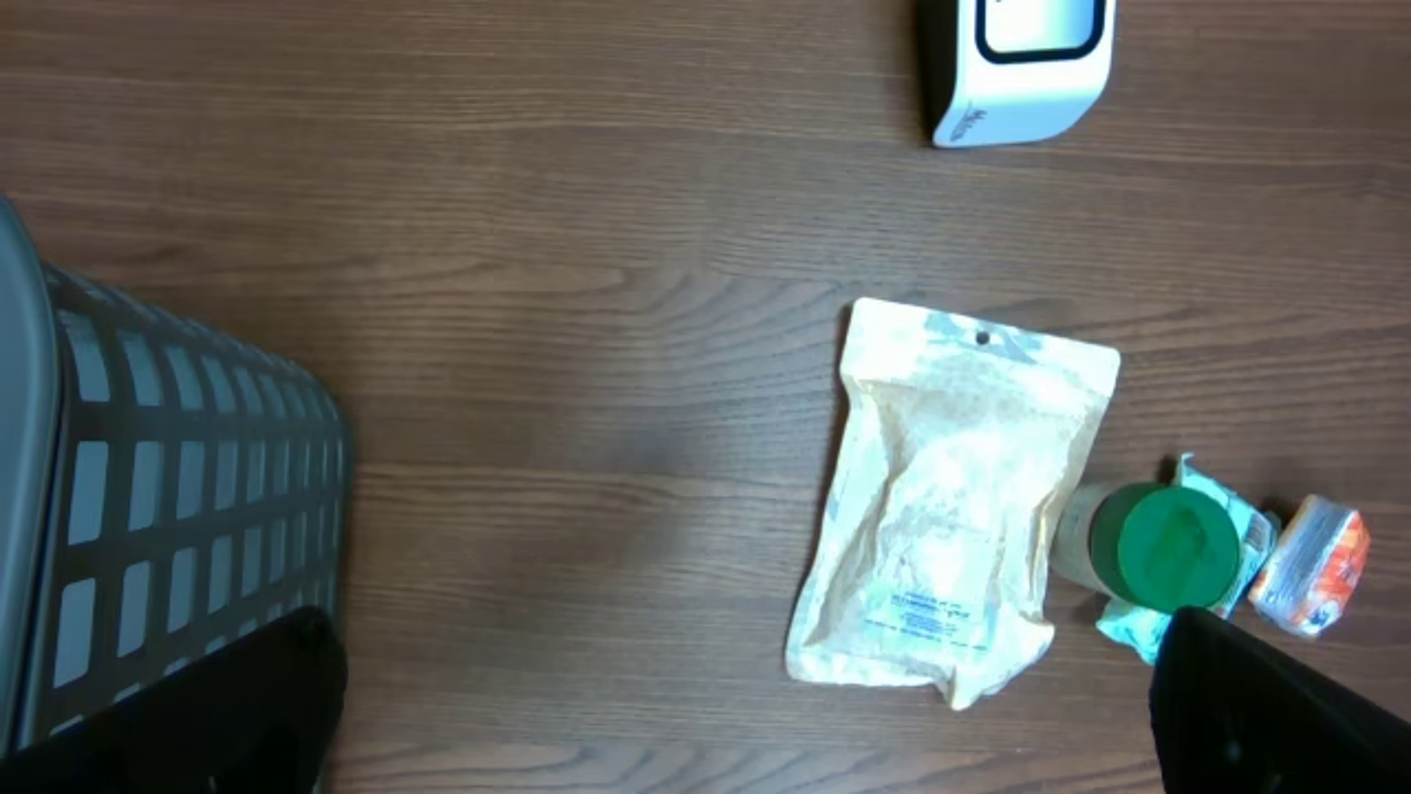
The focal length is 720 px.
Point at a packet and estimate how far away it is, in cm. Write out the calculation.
Location: (977, 395)
Opposite edges: (916, 685), (988, 322)
Apparent size = √((988 - 916)² + (685 - 322)²) = 370 px
Real size ≈ 21.9 cm
Depth = focal length · real size / apparent size = 720 · 21.9 / 370 = 42.6 cm
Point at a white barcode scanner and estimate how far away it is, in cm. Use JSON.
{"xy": [1017, 54], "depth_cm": 38.5}
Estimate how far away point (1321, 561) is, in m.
0.408
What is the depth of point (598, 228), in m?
0.432
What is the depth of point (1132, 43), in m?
0.459
